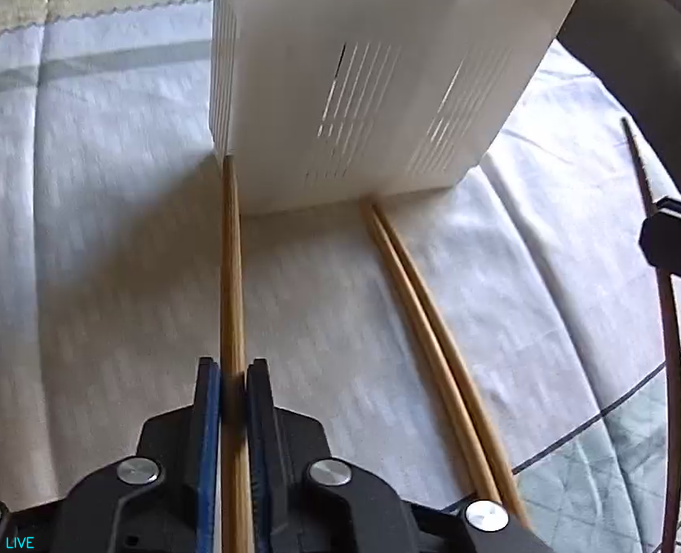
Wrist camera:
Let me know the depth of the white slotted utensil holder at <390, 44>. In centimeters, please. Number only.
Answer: 15.7
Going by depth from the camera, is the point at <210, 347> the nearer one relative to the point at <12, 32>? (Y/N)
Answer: Y
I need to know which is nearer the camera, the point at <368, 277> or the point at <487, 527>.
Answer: point at <487, 527>
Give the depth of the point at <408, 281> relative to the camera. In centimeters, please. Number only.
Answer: 22.1
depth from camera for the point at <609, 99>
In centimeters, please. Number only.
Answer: 38.1
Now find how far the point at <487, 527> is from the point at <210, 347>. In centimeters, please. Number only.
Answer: 13.8
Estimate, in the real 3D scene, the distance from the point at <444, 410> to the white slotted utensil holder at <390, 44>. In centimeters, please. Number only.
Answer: 14.1
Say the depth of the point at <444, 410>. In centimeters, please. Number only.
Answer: 20.0
